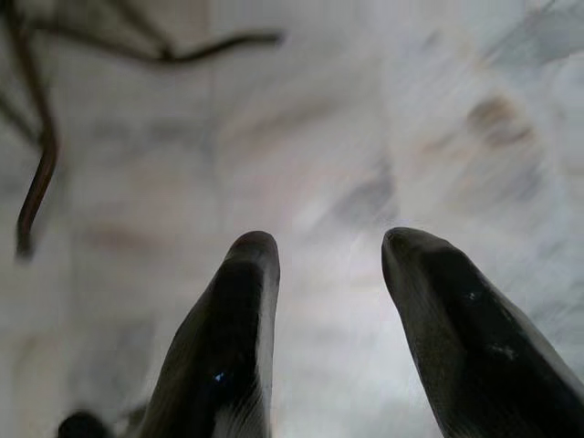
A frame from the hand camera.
The depth at the spot at (27, 254) is 660 mm.
The depth at the spot at (109, 176) is 711 mm.
The depth at the spot at (452, 82) is 727 mm.
